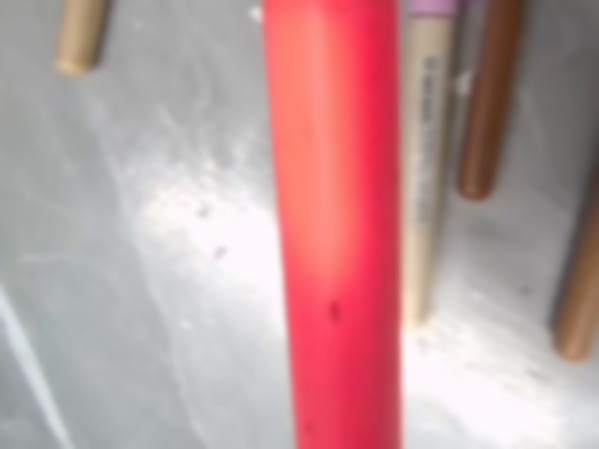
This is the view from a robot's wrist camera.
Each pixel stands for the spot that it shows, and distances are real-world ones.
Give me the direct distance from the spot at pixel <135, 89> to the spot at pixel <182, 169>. approximately 2.6 cm
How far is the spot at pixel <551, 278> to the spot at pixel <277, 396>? approximately 8.8 cm
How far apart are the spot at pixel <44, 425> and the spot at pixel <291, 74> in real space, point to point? approximately 18.4 cm
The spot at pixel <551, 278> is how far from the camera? approximately 15.8 cm
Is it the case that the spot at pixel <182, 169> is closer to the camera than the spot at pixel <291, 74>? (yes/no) no
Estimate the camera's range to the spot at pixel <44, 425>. approximately 20.9 cm
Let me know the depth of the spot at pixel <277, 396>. approximately 18.5 cm
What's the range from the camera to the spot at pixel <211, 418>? approximately 19.3 cm
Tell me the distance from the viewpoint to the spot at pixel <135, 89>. approximately 17.3 cm
